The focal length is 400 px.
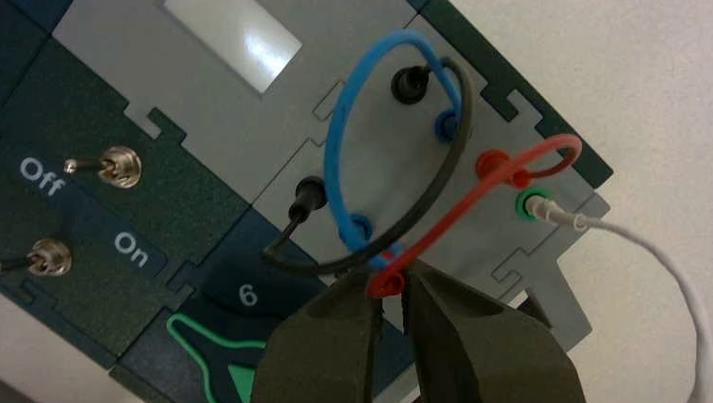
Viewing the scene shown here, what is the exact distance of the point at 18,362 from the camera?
0.296 meters

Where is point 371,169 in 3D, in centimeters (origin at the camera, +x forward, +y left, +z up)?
(16.2, -0.6, 1.3)

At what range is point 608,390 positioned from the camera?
27.9 centimetres

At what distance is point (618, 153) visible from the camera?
0.240m

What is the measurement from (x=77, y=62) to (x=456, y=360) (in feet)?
0.574

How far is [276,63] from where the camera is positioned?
155mm

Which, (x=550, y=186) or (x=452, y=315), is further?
(x=550, y=186)

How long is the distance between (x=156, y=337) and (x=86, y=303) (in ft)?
0.114

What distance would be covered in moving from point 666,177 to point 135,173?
294 mm

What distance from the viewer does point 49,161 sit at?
169mm

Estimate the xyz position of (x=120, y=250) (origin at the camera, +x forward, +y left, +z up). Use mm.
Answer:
(176, 102, -21)

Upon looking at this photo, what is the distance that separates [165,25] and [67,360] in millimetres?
266

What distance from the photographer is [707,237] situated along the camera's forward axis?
249mm

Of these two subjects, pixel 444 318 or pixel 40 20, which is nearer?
pixel 444 318

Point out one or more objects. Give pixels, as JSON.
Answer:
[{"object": "red wire", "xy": [471, 202]}]

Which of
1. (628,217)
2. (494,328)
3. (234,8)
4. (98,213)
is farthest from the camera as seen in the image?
(628,217)

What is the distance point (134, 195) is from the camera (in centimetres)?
17.0

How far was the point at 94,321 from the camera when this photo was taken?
0.608ft
